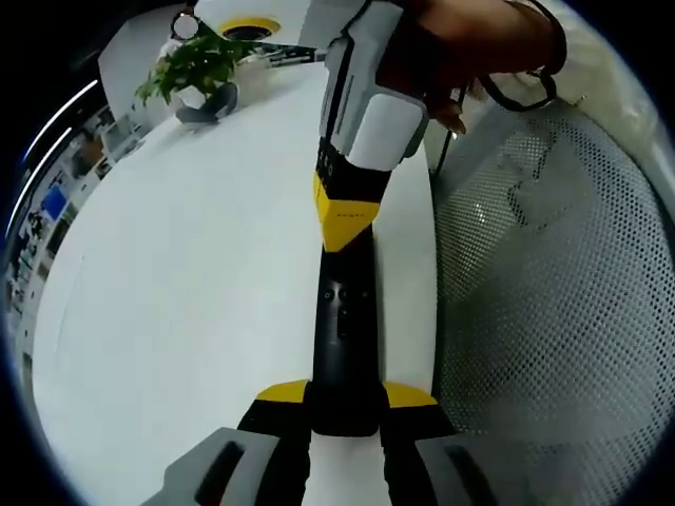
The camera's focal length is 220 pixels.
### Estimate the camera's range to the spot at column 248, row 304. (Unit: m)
0.151 metres

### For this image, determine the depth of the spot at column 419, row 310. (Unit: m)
0.146 metres

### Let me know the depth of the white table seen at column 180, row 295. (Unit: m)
0.154 metres

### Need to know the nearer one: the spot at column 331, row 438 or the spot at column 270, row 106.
the spot at column 331, row 438

